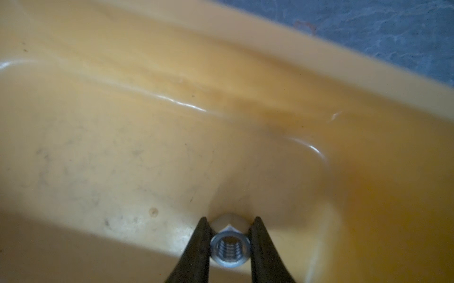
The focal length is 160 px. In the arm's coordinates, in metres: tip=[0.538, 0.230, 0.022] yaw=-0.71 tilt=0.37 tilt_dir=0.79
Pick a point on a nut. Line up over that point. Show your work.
Nut: at (229, 247)
Going straight down, the gripper lands at: (228, 228)
Gap right in the image ≈ 0.001 m
Gap up in the image ≈ -0.007 m
Image right, in the arm's axes = (cos(yaw), sin(yaw)) = (cos(-0.71), sin(-0.71)) = (0.758, -0.652)
Image up, in the arm's axes = (-sin(yaw), cos(yaw)) = (0.652, 0.758)
Move = gap right × image right + gap up × image up = 0.001 × (0.758, -0.652) + (-0.007) × (0.652, 0.758) = (-0.004, -0.006) m
Goal = tip + move = (0.538, 0.230) + (-0.004, -0.006) = (0.534, 0.224) m
Length of the move = √((-0.004)² + (-0.006)²) = 0.007 m
Lined up before moving (within 0.02 m)? 0.007 < 0.02, so yes
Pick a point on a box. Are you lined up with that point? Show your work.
Box: at (122, 147)
Going straight down, the gripper lands at: (228, 228)
Gap right in the image ≈ -0.060 m
Gap up in the image ≈ 0.046 m
Image right, in the arm's axes = (cos(yaw), sin(yaw)) = (cos(-0.71), sin(-0.71)) = (0.758, -0.652)
Image up, in the arm's axes = (-sin(yaw), cos(yaw)) = (0.652, 0.758)
Move = gap right × image right + gap up × image up = -0.060 × (0.758, -0.652) + 0.046 × (0.652, 0.758) = (-0.015, 0.074) m
Goal = tip + move = (0.538, 0.230) + (-0.015, 0.074) = (0.523, 0.304) m
Length of the move = √((-0.015)² + 0.074²) = 0.076 m
Lined up (within 0.02 m)? 0.076 ≥ 0.02, so no
